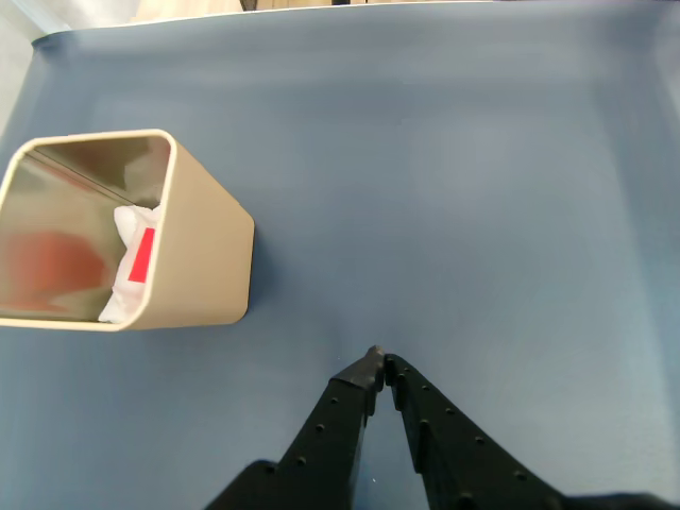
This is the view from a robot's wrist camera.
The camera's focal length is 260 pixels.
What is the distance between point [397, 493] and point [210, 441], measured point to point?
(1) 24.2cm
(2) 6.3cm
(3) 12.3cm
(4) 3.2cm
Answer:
(3)
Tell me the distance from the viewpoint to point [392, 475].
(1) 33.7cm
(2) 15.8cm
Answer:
(2)
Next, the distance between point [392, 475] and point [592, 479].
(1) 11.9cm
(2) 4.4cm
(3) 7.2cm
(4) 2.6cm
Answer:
(1)
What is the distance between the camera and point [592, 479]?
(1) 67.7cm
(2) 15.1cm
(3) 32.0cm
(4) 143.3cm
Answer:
(2)
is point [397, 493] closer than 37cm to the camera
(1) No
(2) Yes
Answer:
(2)
